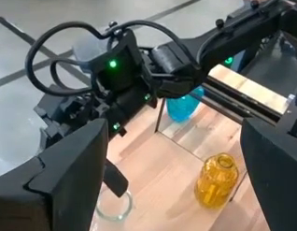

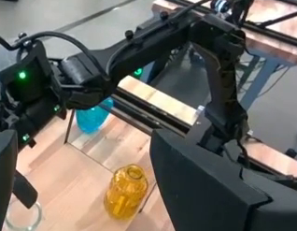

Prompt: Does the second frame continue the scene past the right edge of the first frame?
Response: yes

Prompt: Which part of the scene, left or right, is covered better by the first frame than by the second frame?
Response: left

